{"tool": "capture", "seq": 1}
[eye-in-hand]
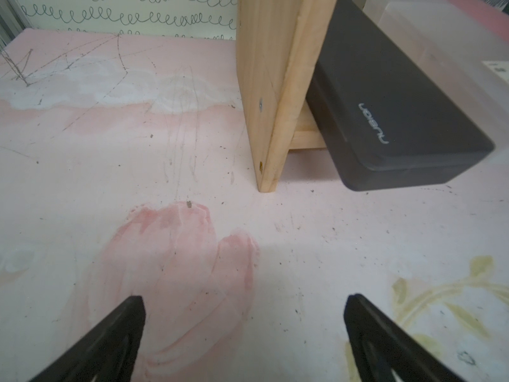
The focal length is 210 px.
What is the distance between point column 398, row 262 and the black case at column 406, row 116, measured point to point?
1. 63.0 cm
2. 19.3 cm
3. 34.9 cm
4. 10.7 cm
4
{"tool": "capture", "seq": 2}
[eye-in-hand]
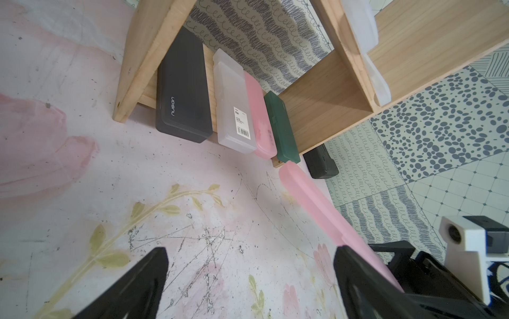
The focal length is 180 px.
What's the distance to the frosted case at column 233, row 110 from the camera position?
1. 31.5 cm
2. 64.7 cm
1
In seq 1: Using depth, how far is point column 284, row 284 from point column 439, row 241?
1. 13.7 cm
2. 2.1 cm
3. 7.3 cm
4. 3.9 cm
1
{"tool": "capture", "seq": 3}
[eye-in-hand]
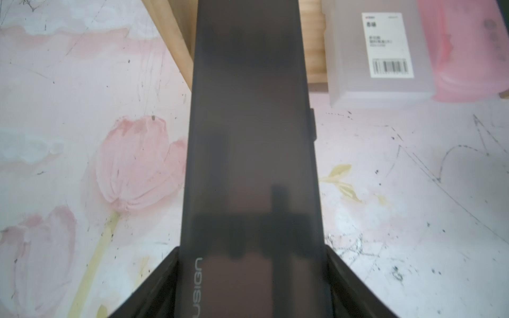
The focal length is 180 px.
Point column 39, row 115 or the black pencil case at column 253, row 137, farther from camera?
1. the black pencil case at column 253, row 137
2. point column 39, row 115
2
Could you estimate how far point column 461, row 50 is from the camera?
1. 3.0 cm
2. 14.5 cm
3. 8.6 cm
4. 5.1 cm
2
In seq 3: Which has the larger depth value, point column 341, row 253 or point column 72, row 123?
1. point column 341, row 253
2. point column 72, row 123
2
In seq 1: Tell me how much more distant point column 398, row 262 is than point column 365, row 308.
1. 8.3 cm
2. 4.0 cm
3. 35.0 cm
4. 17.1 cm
1
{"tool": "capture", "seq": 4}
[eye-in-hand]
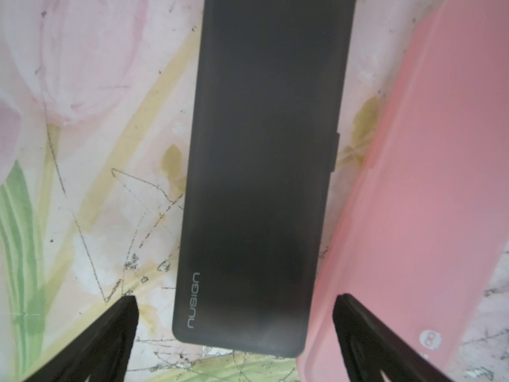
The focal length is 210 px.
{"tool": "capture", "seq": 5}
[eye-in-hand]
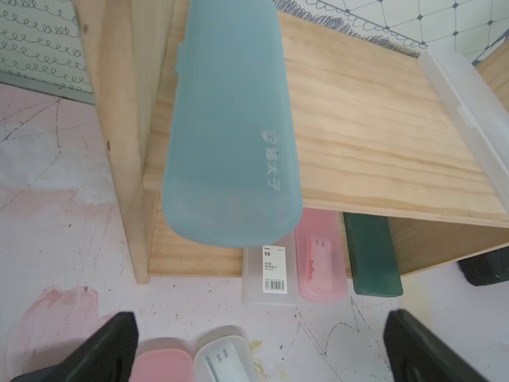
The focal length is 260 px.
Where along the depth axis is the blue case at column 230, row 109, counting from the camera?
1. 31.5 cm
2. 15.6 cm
2
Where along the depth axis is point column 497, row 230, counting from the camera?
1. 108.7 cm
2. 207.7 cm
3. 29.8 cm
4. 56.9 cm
3
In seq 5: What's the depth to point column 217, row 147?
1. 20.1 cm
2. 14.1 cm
2
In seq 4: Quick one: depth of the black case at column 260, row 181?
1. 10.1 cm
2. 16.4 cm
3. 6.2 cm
1
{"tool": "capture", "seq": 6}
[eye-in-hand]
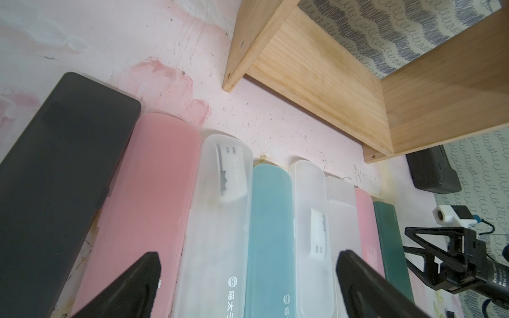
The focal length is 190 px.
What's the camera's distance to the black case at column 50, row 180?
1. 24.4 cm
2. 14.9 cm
2
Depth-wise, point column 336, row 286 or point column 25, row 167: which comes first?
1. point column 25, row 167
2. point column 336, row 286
1
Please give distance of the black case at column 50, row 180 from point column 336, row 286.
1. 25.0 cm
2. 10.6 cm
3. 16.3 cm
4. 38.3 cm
4
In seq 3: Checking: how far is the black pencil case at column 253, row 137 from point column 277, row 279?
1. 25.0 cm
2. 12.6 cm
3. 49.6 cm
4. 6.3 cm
4
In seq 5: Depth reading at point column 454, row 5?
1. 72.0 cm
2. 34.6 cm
2
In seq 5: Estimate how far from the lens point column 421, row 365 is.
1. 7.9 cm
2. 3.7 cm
1
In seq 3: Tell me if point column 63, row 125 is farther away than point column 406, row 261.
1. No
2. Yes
2
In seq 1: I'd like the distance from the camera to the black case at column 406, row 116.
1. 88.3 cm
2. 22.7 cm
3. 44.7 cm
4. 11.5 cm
4
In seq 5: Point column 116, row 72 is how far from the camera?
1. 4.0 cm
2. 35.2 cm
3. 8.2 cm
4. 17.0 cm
3
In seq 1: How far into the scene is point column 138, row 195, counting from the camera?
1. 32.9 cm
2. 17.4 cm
2
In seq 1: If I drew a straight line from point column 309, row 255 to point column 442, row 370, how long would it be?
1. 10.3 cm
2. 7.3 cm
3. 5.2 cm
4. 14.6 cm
1
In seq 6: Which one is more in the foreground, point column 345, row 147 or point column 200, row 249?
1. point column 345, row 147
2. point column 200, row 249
2
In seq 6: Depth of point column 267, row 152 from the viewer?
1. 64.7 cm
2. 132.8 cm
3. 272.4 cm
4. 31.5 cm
4
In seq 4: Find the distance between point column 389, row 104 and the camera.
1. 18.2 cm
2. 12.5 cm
2
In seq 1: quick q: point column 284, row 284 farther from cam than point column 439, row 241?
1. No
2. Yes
1
